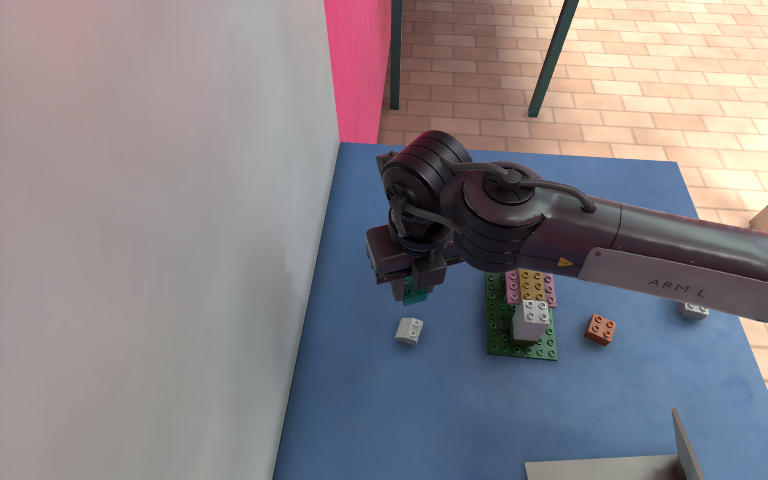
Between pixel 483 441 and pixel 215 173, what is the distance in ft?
1.50

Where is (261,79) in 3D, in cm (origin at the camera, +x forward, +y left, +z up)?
(40.2, 11.2, 14.6)

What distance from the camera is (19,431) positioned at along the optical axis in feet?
0.55

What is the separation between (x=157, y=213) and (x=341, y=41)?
715 mm

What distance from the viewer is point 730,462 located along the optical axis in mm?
541

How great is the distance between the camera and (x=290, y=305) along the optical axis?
56.5cm

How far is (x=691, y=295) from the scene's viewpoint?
322mm

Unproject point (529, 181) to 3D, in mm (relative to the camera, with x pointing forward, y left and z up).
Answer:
(331, -109, 44)

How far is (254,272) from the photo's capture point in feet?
1.38

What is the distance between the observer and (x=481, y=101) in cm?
203.4

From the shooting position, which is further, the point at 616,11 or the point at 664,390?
the point at 616,11

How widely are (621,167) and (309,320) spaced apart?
63.0 cm

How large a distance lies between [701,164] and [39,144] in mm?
2196

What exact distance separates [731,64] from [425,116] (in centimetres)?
158.9

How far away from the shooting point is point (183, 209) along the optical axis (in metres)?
0.28

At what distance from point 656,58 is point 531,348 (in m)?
2.25

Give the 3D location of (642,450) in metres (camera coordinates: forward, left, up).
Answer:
(0.549, -0.322, -0.262)

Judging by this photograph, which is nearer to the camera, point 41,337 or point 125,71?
point 41,337

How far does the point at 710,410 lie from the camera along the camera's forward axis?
57.6cm

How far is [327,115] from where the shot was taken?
2.362 ft

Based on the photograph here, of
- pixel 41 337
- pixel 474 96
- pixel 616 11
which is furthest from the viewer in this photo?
pixel 616 11

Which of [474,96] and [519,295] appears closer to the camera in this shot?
[519,295]

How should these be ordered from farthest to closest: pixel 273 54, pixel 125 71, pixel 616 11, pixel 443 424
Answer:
pixel 616 11 → pixel 443 424 → pixel 273 54 → pixel 125 71
